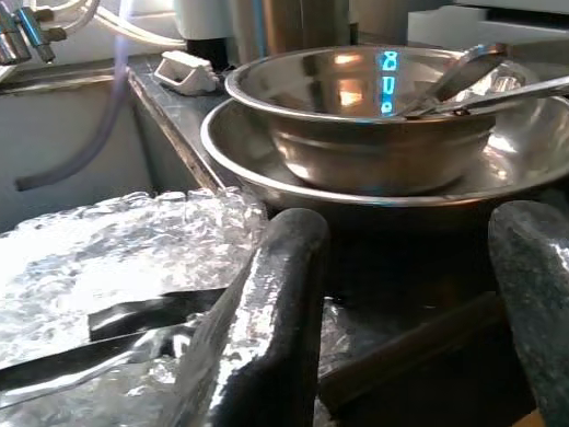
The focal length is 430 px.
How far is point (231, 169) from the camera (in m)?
0.157
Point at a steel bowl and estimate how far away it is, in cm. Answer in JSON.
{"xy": [327, 103], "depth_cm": 24.2}
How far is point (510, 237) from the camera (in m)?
0.084
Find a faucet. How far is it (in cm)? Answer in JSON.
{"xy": [8, 46], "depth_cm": 30.4}
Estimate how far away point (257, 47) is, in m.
0.363
